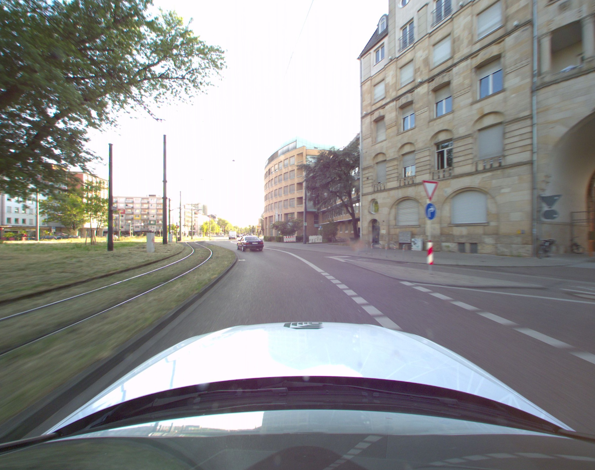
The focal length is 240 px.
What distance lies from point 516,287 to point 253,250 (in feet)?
62.1

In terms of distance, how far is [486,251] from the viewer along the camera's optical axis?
1543cm

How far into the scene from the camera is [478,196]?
1611 centimetres

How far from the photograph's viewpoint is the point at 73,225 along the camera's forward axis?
7145cm

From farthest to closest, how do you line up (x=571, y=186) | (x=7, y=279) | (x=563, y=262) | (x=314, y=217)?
(x=314, y=217) → (x=571, y=186) → (x=563, y=262) → (x=7, y=279)

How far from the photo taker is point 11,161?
30.0ft

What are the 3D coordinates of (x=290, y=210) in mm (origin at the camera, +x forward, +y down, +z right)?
(59640, -6174, -1702)

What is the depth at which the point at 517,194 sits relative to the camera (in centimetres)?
1399

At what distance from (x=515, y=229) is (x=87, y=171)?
74.1 ft

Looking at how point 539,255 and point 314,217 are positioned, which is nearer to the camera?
point 539,255

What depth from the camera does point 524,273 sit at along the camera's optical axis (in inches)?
340

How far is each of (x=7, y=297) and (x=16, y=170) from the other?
8.25 meters

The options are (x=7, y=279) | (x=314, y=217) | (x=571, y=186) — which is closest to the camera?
(x=7, y=279)

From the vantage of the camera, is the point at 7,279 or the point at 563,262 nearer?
the point at 7,279

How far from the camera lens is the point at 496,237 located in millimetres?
14973

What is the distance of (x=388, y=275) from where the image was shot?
7.90 m

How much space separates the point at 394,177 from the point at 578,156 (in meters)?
11.6

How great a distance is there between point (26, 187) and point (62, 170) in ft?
5.00

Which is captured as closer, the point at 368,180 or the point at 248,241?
the point at 248,241

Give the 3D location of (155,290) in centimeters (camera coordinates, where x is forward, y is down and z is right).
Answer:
(624, 142, -371)

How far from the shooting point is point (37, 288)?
5.96 m

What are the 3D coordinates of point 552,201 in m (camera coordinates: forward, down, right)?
(14.66, -2.10, 16.05)

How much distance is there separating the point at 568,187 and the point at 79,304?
2664 cm
